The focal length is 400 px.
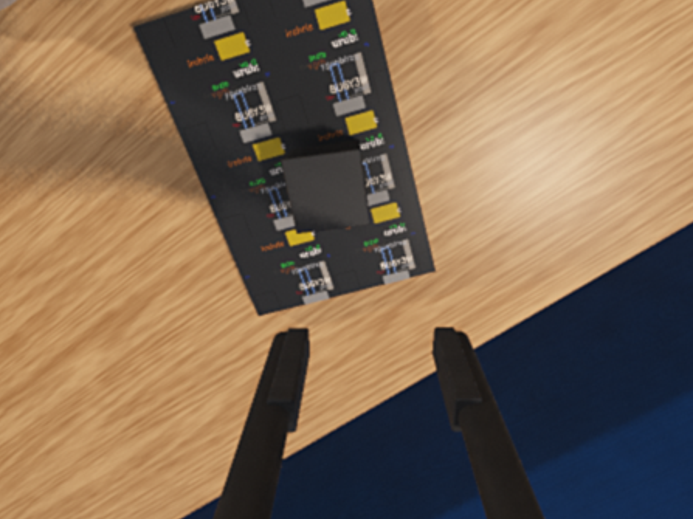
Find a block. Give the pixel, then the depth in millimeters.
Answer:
[326, 186], 197 millimeters

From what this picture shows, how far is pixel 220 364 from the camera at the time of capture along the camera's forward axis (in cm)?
30.8

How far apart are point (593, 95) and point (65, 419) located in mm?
436

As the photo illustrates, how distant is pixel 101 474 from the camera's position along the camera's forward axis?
13.98 inches

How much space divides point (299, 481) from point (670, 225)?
80.1 cm

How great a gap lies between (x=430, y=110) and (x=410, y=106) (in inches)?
0.48

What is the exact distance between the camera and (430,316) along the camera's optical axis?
28.7 cm

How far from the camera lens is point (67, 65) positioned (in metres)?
0.230

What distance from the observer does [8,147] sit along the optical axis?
249 millimetres

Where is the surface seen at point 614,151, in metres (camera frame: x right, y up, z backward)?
(0.165, 0.066, -0.237)

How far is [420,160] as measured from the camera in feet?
0.799

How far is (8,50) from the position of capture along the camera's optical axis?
8.97 inches

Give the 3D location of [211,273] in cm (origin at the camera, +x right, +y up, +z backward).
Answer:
(-8.9, -0.9, -27.8)

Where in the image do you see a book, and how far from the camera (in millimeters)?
(282, 99), 218 millimeters

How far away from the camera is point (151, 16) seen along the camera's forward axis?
0.717 ft
